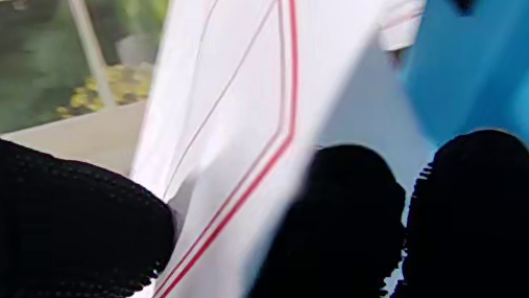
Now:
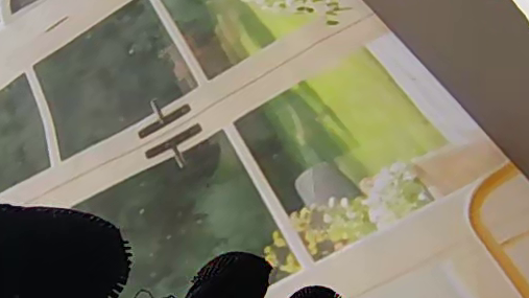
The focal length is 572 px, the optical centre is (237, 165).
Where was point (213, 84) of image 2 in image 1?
out of view
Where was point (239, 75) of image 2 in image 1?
out of view
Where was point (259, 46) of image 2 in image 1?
out of view
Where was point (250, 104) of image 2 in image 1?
out of view
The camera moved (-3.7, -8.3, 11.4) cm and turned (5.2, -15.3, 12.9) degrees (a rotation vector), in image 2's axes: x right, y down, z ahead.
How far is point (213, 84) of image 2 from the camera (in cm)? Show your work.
Match in image 1: out of view, so can't triangulate
Estimated depth ≈ 69.9 cm
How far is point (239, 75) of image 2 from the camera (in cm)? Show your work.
Match in image 1: out of view, so can't triangulate
Estimated depth ≈ 69.6 cm
